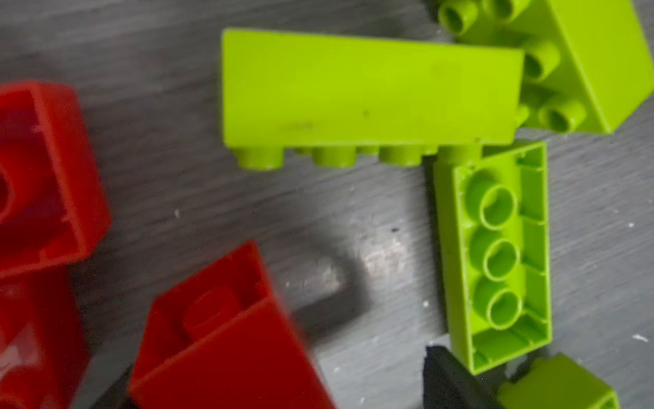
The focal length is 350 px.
I need to know if the small red brick at (239, 374) is closer than 10cm to the camera. Answer yes or no. yes
I need to know if the point at (432, 209) is closer than 20cm to the camera. Answer yes or no. yes
I need to know if the point at (39, 317) is closer than 10cm to the camera. Answer yes or no. yes
I need to know if the point at (311, 325) is closer than 20cm to the camera. Answer yes or no. yes
I need to know if the point at (316, 129) is closer than 4cm to the camera. Answer yes or no. no
I need to know if the point at (599, 242) is closer than 8cm to the camera. Answer yes or no. no
